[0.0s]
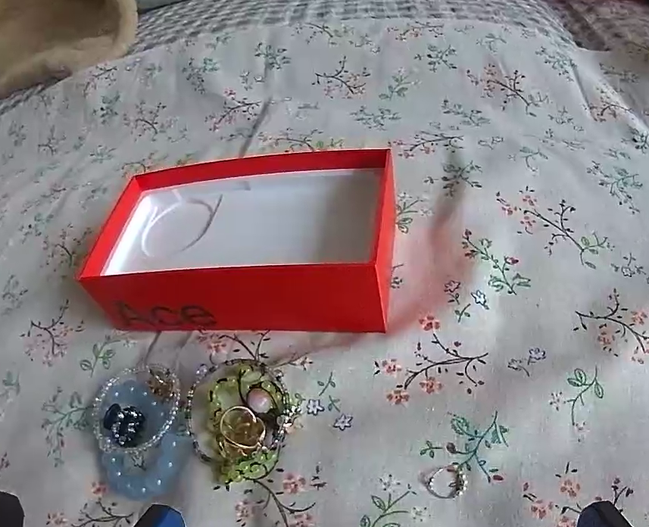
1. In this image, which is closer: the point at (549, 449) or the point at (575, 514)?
the point at (575, 514)
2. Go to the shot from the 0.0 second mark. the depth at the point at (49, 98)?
approx. 52.5 cm
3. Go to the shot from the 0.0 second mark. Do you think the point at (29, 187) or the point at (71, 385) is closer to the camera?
the point at (71, 385)
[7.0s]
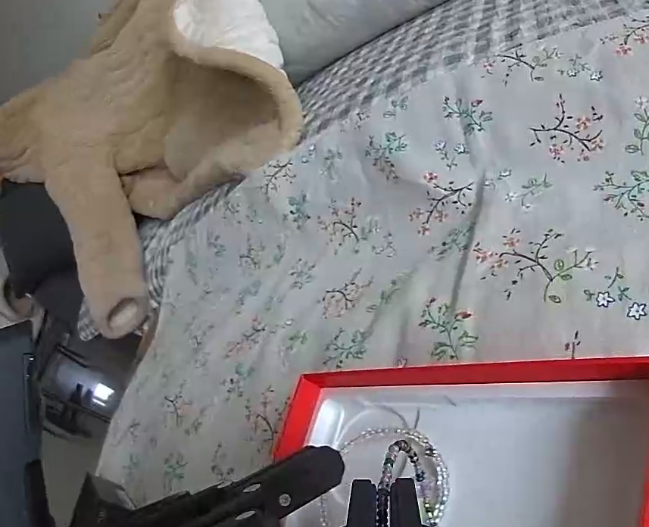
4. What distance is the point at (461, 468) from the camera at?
approx. 16.2 cm
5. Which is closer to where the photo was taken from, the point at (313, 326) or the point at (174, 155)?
the point at (313, 326)
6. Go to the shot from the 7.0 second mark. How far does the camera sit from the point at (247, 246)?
approx. 56.3 cm
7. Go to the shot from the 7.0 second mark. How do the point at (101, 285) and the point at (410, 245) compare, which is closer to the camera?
the point at (410, 245)
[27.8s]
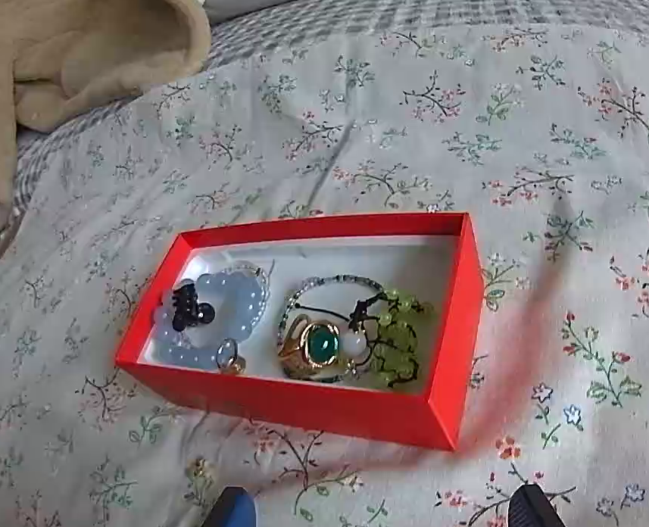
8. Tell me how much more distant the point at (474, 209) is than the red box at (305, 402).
approx. 8.9 cm
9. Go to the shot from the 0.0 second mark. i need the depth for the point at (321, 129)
approx. 40.1 cm
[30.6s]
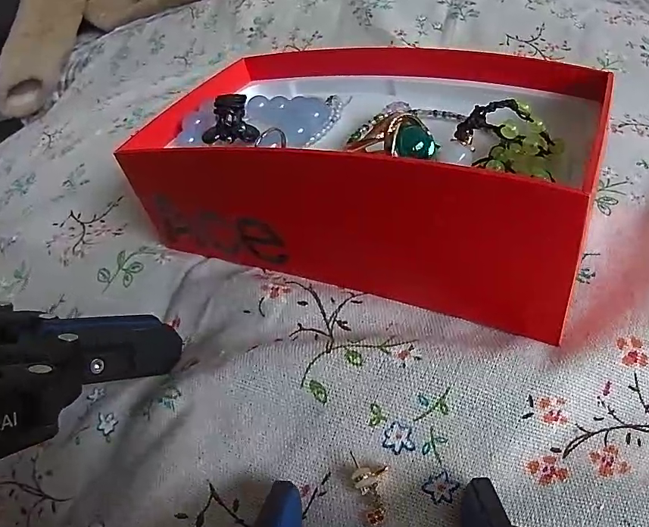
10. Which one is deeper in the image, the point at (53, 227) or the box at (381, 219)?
the point at (53, 227)
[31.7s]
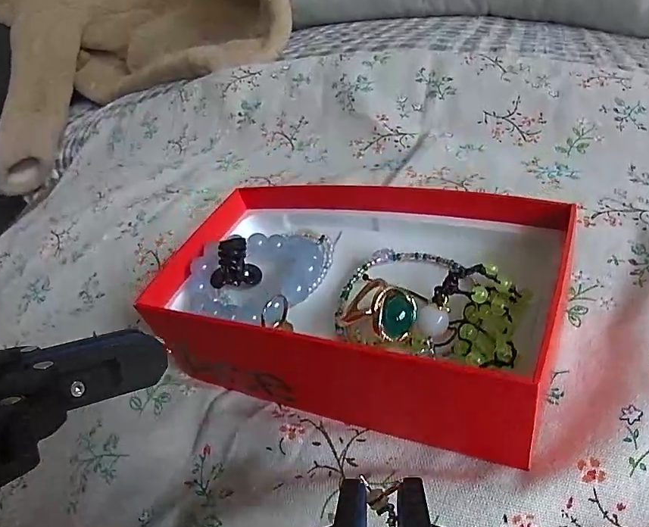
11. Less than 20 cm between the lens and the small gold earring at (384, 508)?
yes
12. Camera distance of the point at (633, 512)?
approx. 12.3 cm
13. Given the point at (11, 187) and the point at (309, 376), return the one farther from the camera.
the point at (11, 187)
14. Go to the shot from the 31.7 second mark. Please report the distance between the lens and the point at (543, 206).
approx. 17.5 cm
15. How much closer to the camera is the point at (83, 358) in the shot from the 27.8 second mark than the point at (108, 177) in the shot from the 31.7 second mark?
21.8 cm
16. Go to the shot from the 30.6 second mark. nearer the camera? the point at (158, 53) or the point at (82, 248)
the point at (82, 248)
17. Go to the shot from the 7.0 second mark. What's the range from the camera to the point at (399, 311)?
approx. 29.3 cm
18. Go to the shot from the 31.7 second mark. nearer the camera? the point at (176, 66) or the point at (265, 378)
the point at (265, 378)
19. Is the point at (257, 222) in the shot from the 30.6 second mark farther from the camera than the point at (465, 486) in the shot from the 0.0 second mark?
no
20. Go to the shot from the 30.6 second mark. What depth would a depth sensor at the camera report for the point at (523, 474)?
approx. 10.5 cm
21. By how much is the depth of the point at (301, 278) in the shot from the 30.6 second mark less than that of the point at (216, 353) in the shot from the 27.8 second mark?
5.1 cm
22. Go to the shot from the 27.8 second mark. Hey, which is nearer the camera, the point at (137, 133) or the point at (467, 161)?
the point at (467, 161)
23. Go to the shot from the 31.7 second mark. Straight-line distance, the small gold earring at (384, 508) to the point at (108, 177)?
approx. 53.4 cm
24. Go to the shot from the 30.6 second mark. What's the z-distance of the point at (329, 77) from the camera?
approx. 21.2 cm
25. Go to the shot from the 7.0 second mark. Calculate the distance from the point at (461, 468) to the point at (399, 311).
approx. 13.9 cm
